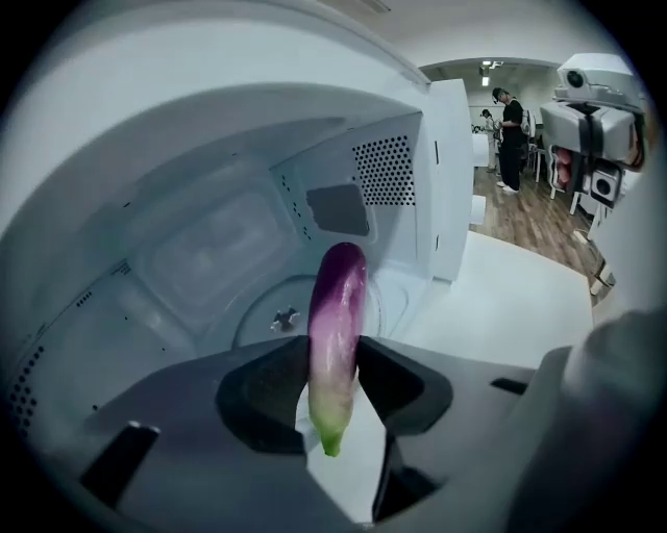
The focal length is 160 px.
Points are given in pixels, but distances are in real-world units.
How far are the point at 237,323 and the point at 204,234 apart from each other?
5.90 inches

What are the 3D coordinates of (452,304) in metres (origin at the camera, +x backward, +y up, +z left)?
(-0.189, -0.059, -0.170)

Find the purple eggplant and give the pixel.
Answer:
(342, 302)

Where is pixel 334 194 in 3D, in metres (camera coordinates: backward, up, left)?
(-0.199, 0.092, -0.001)

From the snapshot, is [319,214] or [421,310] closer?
[421,310]

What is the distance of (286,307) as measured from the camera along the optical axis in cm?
21.8

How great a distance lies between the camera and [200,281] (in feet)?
0.695

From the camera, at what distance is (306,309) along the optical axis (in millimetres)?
206

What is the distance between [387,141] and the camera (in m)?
0.116

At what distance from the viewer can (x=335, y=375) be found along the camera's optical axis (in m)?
0.086

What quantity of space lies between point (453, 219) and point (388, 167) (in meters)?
0.101

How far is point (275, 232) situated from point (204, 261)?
140 millimetres

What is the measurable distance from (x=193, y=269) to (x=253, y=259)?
0.347 feet

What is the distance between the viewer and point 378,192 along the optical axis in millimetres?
155

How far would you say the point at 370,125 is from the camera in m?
0.112

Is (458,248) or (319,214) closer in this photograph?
(458,248)

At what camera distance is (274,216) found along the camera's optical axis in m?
0.290

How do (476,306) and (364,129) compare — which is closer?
(364,129)
